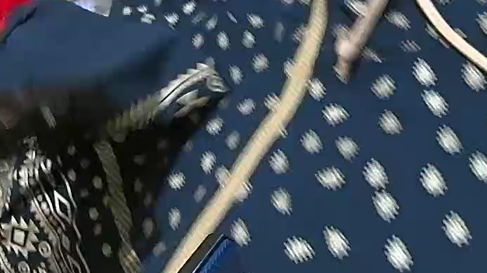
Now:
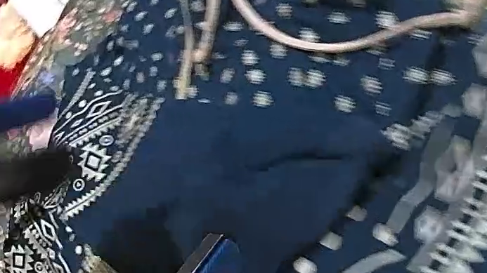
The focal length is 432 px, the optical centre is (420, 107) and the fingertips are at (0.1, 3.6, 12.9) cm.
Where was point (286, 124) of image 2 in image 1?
[486, 186]
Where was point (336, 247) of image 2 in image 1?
out of view
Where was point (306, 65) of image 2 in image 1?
out of view
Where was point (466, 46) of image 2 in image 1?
out of view
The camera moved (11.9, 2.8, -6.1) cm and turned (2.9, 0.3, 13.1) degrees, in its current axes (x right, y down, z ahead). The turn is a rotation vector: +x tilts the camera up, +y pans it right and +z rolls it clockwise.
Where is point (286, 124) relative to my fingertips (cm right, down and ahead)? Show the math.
Same point in image 1: (486, 186)
Lens distortion: small
With the camera's turn undone = (486, 186) rotated by (-2.9, -0.3, -13.1) degrees = (503, 192)
Parallax in x = 503 − 286 = 217 px
Pixels from centre = 503 − 420 = 83 px
Depth = (focal length × move right − pixels from centre × move ahead) ÷ parallax = (432 × 11.9 − 83 × (-6.1)) ÷ 217 = (5140.8 − (-506.3)) ÷ 217 = 5647.1 ÷ 217 = 26.0 cm
Right of the camera ≈ -8.3 cm
Down from the camera ≈ 1.1 cm
Offset = (right, down, depth) − fingertips = (-8.3, 1.1, 26.0) − (0.1, 3.6, 12.9) = (-8.4, -2.5, 13.1) cm
Would the fingertips close on that exact spot? no
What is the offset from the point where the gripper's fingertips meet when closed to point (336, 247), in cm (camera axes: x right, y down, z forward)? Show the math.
Same point in image 1: out of view, so can't triangulate
Estimated depth ≈ 19.6 cm
Right of the camera ≈ -4.0 cm
Down from the camera ≈ 6.7 cm
Offset = (right, down, depth) − fingertips = (-4.0, 6.7, 19.6) − (0.1, 3.6, 12.9) = (-4.1, 3.1, 6.7) cm
Would the fingertips close on that exact spot? no
